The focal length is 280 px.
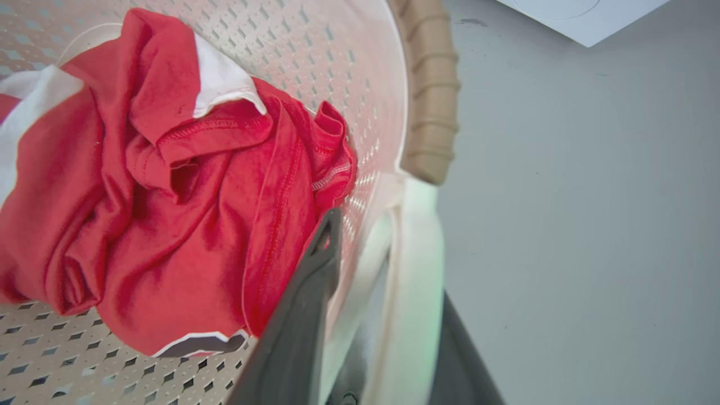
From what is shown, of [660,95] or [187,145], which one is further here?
[660,95]

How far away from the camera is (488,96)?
0.442 metres

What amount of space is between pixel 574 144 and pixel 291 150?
0.471m

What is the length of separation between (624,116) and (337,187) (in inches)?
21.48

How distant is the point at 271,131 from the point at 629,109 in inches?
23.30

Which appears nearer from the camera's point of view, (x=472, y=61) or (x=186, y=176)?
(x=186, y=176)

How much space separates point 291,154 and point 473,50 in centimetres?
41.2

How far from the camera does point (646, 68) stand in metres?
0.450

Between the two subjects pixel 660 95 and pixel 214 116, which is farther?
pixel 660 95

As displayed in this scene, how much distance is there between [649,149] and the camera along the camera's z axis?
1.472ft

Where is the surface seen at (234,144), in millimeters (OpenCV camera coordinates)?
(-76, -34, 171)

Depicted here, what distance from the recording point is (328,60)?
0.170 metres

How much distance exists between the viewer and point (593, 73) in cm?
44.9

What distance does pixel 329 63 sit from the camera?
17.1 centimetres

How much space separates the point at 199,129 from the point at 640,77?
0.668 m

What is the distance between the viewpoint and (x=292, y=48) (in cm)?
18.4

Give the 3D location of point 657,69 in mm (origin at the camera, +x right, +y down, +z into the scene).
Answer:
(520, -226, 450)

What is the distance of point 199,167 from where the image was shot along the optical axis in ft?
0.552

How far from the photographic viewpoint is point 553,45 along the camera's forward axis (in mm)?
448

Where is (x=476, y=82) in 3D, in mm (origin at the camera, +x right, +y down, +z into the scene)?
(190, -189, 442)

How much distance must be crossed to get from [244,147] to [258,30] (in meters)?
0.083
